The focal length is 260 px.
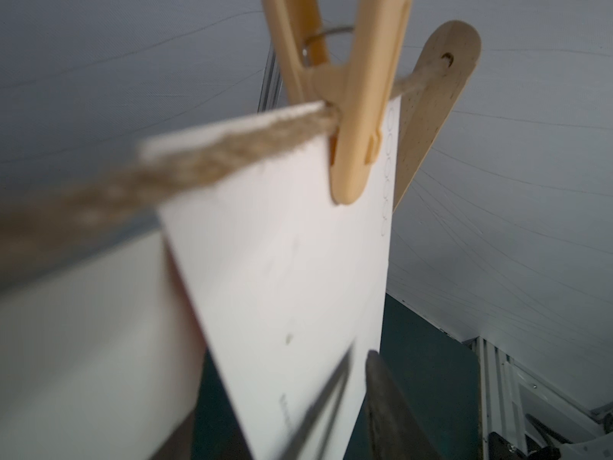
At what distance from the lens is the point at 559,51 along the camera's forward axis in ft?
1.151

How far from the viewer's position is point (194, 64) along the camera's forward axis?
1.461 ft

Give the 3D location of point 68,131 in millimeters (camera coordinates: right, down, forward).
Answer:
(-306, -120, 357)

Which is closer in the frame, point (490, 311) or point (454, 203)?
point (454, 203)

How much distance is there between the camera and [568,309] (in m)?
0.486

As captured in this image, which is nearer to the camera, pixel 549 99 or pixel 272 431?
pixel 272 431

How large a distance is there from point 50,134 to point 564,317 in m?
0.914

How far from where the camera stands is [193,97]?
480 millimetres

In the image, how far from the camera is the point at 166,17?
37.1 cm

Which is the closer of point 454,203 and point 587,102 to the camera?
point 587,102

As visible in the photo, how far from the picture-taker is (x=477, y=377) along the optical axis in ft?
1.736

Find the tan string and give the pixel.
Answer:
(202, 159)

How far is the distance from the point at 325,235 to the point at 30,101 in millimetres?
420

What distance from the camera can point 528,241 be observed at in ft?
1.562

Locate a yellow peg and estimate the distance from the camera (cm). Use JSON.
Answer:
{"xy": [356, 132], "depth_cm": 5.6}

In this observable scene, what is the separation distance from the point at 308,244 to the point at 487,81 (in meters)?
0.528

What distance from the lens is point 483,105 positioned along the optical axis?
428 mm

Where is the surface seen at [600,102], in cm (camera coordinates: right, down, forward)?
(44.8, -18.1, 34.8)

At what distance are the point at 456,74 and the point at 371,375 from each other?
133 mm
